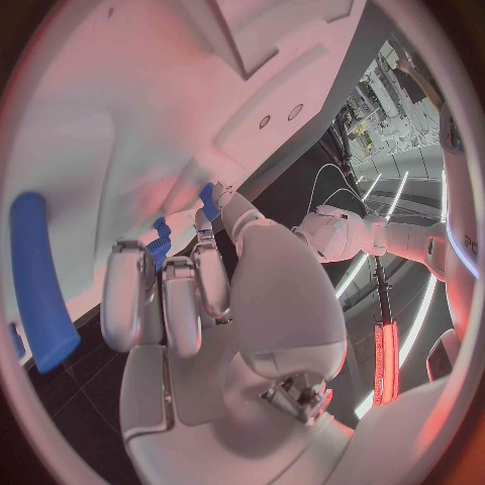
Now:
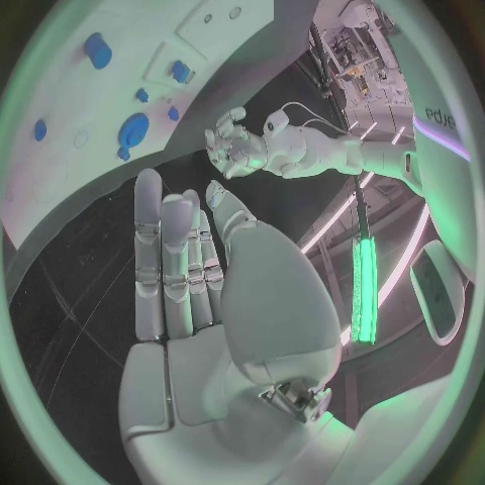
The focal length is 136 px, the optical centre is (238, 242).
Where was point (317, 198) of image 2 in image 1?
[333, 270]
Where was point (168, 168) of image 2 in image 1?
hidden
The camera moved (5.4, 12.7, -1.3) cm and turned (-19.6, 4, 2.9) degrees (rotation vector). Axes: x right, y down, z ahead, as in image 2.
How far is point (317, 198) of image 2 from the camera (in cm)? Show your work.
Same point in image 1: (333, 270)
Lens distortion: too large to triangulate
Depth by eye ≈ 120.9 cm
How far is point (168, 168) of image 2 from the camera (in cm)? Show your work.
Same point in image 1: hidden, so can't triangulate
Depth by eye ≈ 81.9 cm
